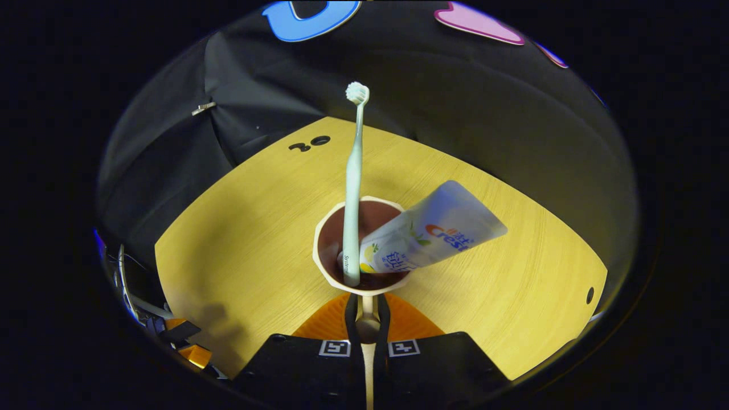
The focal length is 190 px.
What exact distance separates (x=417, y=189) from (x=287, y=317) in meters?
0.30

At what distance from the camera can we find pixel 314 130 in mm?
497

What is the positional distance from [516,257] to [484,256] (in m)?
0.06

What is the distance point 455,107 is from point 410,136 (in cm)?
15.7

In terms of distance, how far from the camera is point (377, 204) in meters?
0.14

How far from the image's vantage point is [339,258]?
15.5 cm

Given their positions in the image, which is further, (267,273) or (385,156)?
(385,156)

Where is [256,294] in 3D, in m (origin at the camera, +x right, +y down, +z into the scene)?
(-0.160, 0.138, 0.206)

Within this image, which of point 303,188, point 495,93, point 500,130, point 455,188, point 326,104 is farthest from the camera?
point 326,104

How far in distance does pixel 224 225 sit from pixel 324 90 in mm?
452

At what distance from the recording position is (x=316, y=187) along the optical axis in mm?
333

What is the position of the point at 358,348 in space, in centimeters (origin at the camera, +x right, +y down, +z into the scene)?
(-0.3, 7.2, 6.2)

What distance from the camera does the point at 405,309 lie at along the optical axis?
0.10 metres

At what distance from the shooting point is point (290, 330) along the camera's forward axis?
6.78 inches

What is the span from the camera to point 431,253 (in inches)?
3.18

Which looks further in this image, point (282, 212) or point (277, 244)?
point (282, 212)

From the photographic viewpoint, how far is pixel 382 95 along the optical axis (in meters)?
0.32

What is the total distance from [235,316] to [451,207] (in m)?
0.32

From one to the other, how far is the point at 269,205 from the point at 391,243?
0.965 ft

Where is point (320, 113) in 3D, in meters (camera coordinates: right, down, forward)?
(-0.149, -0.357, 0.513)

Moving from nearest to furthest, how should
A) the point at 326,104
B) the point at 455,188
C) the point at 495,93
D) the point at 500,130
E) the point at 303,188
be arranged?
the point at 455,188 → the point at 495,93 → the point at 500,130 → the point at 303,188 → the point at 326,104

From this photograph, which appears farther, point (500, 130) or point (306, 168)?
point (306, 168)

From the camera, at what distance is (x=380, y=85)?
0.29 meters
